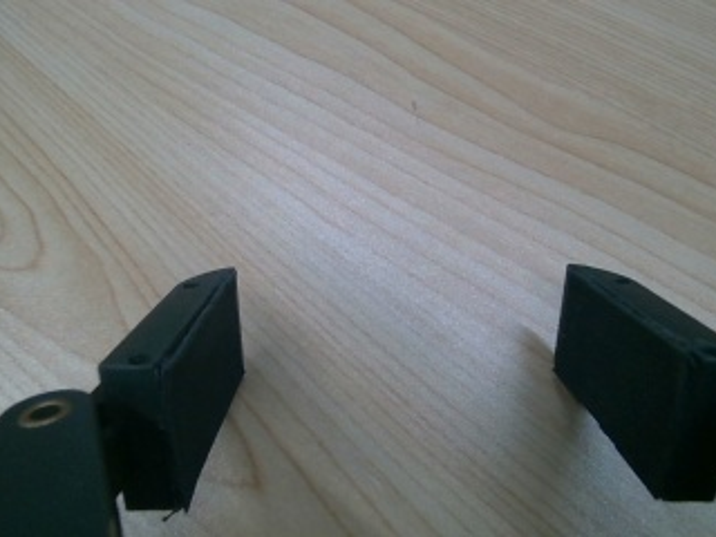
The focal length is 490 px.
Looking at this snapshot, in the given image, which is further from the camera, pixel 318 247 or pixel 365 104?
pixel 365 104

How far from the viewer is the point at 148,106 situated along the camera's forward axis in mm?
144

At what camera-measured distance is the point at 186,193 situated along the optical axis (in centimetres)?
12.8

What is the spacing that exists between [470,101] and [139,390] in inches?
4.84

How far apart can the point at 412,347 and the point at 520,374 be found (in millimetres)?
24

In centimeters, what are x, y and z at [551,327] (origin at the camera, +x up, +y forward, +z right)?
(-1.3, 11.0, 4.4)

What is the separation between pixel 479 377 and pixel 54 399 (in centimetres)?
7.8

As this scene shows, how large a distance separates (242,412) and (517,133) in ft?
0.345

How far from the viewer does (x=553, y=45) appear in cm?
15.8

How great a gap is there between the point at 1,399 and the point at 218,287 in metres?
0.060

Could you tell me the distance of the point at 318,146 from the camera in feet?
0.446

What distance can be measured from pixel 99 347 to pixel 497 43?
0.482 feet

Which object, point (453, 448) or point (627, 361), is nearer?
point (627, 361)

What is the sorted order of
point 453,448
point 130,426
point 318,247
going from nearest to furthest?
point 130,426 < point 453,448 < point 318,247

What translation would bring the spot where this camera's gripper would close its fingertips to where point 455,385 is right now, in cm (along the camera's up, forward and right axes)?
(-1.6, -0.9, 1.1)

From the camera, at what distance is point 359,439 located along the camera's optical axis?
98 millimetres

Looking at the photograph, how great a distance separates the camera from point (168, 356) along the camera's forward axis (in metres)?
0.063

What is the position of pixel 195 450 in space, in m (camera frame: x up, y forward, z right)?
(-0.026, 0.070, -0.023)

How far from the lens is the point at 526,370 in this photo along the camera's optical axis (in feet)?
0.344

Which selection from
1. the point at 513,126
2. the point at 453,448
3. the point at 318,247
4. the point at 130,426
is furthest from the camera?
the point at 513,126

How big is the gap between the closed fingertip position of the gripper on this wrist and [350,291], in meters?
0.012

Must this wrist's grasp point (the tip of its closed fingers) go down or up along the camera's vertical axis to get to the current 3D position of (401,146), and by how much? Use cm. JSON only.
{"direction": "up", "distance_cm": 4.3}

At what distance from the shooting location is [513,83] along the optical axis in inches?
5.86

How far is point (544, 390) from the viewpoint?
0.103 m

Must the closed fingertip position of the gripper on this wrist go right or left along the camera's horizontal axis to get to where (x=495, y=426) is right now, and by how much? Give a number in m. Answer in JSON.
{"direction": "right", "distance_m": 0.019}

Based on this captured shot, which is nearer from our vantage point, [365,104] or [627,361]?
[627,361]

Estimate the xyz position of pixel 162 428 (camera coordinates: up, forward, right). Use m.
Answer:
(-0.020, 0.062, -0.025)
